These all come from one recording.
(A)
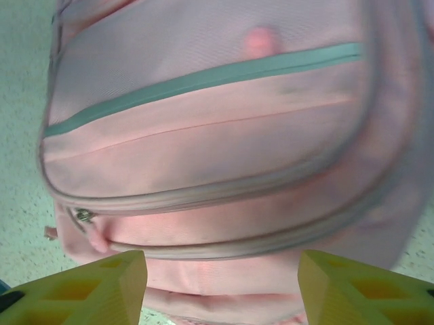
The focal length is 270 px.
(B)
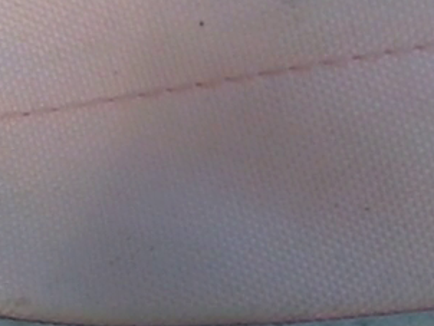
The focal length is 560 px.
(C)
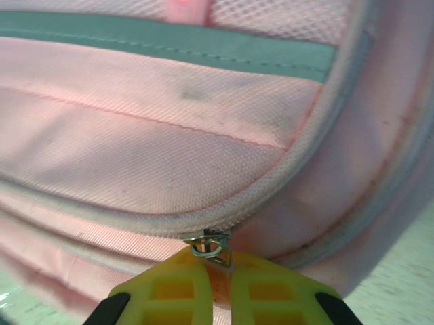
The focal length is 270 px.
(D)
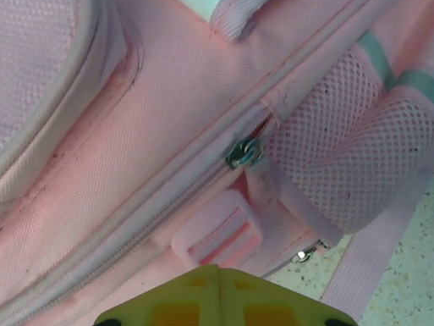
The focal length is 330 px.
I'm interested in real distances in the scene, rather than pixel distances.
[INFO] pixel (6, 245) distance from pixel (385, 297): 0.205 metres
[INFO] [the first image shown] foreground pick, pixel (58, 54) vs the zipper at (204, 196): The zipper at (204, 196)
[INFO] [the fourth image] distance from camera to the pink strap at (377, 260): 0.206 metres
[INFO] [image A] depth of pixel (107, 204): 0.150 metres
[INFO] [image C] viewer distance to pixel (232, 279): 0.070 metres
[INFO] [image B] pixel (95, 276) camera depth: 0.066 metres
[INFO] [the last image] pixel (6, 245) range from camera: 0.101 metres
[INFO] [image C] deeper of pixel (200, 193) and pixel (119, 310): Pixel (200, 193)
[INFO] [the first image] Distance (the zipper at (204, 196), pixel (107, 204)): 0.060 metres
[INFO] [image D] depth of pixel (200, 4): 0.103 metres
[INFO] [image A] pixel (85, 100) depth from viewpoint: 0.176 metres
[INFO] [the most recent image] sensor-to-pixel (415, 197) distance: 0.208 metres
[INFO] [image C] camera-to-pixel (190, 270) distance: 0.074 metres
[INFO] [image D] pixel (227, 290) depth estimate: 0.075 metres
